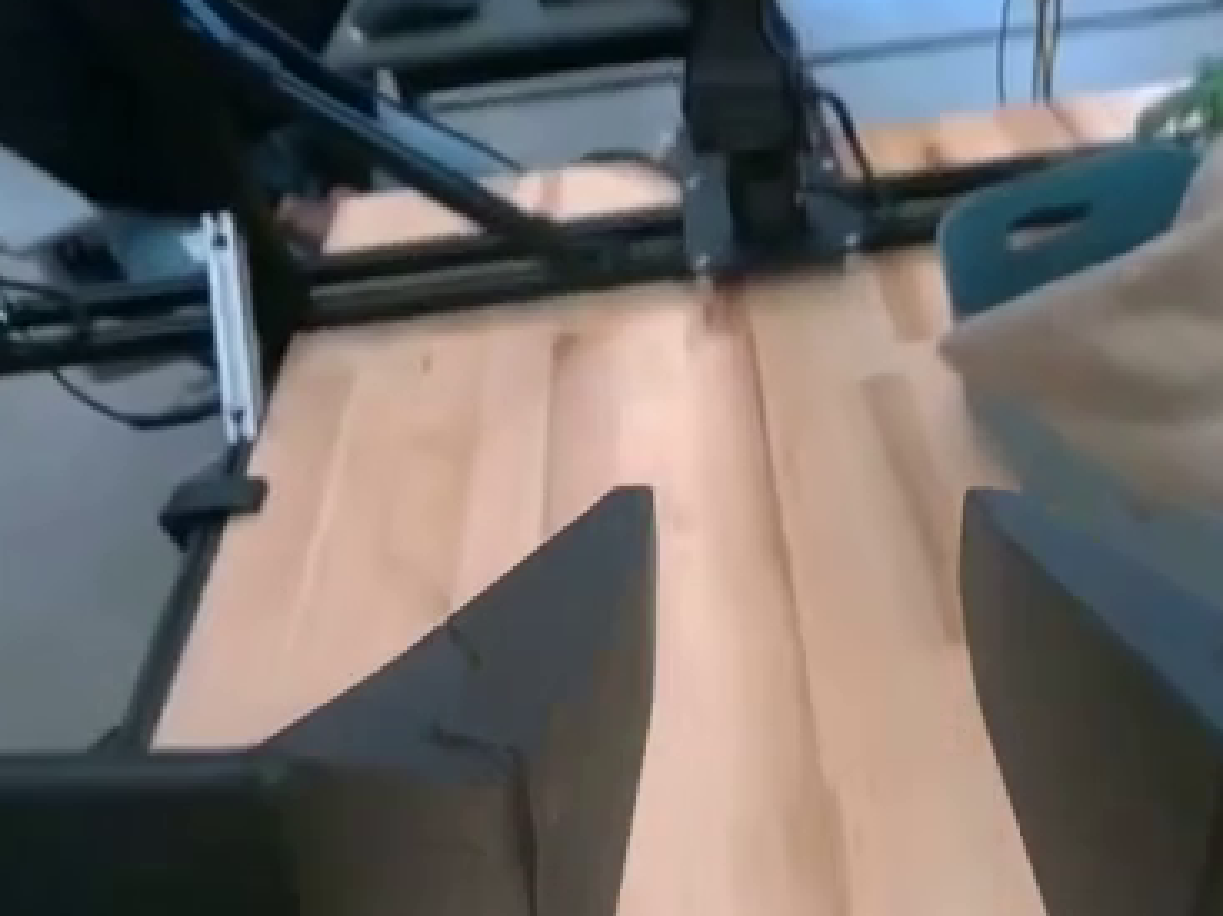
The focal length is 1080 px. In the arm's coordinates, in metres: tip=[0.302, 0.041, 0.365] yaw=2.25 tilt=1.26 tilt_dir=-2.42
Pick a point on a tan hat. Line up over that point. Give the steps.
Tan hat: at (1194, 344)
Where the gripper would land: below the picture
Offset right in the picture: about 0.168 m
Offset up in the picture: about 0.297 m
Picture right, in the arm's axes = (cos(yaw), sin(yaw)) = (cos(2.25), sin(2.25)) = (-0.628, 0.778)
Picture up, in the arm's axes = (-sin(yaw), cos(yaw)) = (-0.778, -0.628)
Move = offset right * picture right + offset up * picture up = 0.168 * (-0.628, 0.778) + 0.297 * (-0.778, -0.628) = (-0.337, -0.056) m
New position = tip + move = (0.302, 0.041) + (-0.337, -0.056) = (-0.035, -0.015) m
Distance to move = sqrt((-0.337)^2 + (-0.056)^2) = 0.342 m
Already lined up (within 0.02 m)? 0.342 >= 0.02, so no
